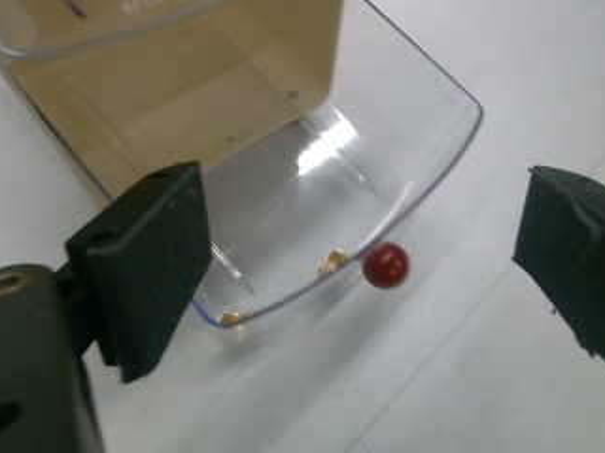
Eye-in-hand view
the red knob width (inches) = 0.7
